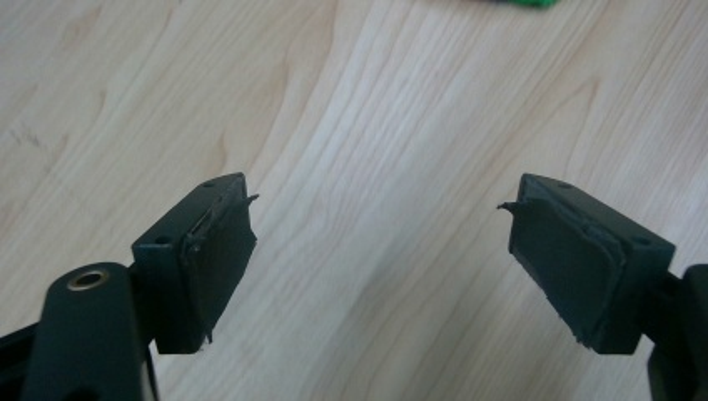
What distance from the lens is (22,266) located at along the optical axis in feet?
0.613

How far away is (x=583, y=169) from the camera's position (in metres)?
0.135

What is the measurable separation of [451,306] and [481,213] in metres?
0.037

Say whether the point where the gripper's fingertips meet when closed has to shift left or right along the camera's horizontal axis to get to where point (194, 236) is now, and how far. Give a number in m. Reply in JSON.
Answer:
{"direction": "left", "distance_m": 0.042}

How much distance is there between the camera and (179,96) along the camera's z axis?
19.8 centimetres

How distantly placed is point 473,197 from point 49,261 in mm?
210

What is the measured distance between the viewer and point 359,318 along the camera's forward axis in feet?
0.457

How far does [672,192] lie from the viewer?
0.410 ft

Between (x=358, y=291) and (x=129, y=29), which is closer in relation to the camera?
(x=358, y=291)

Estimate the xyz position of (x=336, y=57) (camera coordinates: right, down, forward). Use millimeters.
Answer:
(-9, -71, 181)

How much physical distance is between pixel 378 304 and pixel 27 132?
0.772 feet

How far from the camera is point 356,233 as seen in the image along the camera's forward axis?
15.0cm

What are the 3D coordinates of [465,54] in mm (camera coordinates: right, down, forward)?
(50, -66, 163)

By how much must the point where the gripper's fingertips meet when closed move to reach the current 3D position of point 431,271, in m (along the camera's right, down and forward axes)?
(0.020, 0.019, 0.024)

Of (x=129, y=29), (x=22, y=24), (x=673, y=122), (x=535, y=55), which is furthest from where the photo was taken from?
(x=22, y=24)

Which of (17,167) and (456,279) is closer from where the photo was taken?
(456,279)

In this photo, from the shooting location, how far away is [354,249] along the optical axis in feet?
0.485

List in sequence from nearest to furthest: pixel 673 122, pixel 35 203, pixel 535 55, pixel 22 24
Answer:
pixel 673 122 < pixel 535 55 < pixel 35 203 < pixel 22 24

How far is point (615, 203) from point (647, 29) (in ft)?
0.252

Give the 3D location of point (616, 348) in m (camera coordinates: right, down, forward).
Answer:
(0.053, 0.030, 0.072)

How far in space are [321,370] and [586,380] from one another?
3.54 inches

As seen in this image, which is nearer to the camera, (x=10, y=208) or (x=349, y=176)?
(x=349, y=176)

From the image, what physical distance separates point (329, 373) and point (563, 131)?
0.130m

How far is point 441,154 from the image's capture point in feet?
0.496

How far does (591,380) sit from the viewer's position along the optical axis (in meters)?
0.115

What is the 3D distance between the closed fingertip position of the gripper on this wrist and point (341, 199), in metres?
0.046

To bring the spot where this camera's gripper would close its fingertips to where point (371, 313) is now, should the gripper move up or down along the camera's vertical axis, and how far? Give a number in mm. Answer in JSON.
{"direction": "down", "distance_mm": 36}
